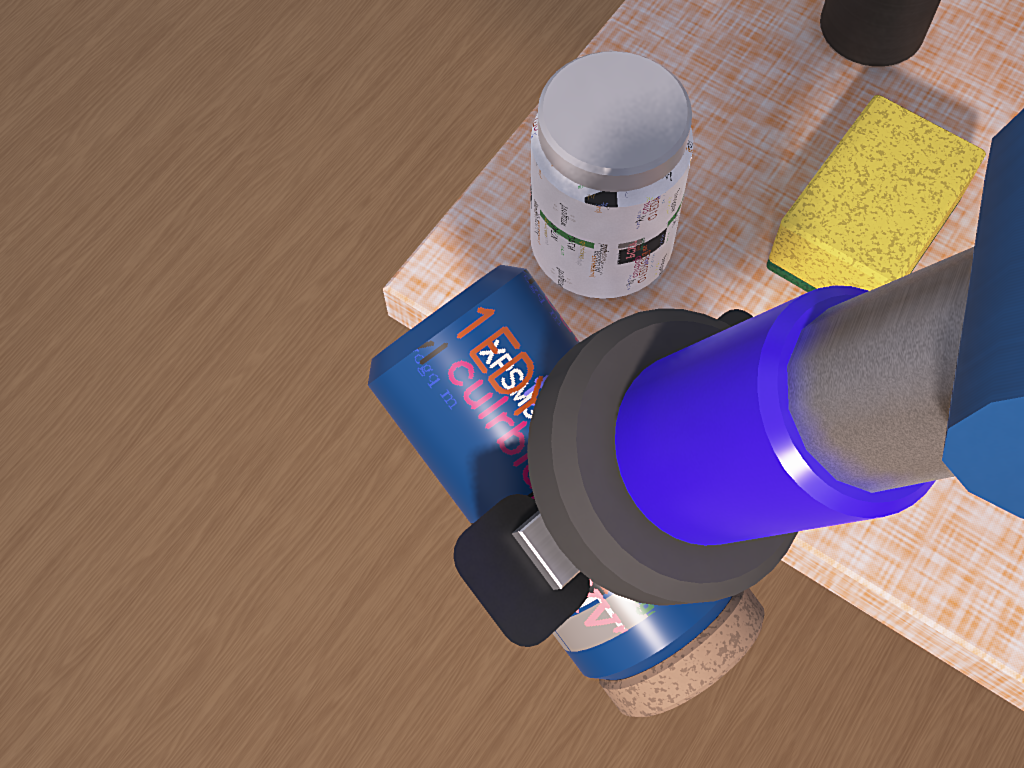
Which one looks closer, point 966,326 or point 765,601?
point 966,326

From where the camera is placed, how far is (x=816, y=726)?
135.1cm

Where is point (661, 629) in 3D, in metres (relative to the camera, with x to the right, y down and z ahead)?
(0.046, 0.076, 0.380)

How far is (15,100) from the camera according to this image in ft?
5.664

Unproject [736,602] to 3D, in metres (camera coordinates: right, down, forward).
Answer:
(0.072, 0.070, 0.395)

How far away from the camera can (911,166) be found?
0.551 meters

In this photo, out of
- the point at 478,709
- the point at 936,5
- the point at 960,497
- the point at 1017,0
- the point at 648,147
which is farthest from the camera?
the point at 478,709

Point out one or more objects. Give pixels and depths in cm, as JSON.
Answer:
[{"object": "sponge", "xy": [874, 201], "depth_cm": 54.4}]

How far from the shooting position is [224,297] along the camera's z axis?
158.8 centimetres

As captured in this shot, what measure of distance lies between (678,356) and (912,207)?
27.6 centimetres

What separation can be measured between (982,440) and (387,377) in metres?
0.217

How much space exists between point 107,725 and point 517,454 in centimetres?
113.7

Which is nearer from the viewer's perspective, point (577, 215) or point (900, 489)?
point (900, 489)

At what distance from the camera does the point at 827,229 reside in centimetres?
53.8

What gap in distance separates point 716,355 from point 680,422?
0.061 feet

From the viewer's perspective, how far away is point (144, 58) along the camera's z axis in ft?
5.760

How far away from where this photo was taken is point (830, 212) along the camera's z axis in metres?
0.542

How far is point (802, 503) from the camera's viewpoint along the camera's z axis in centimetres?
26.8
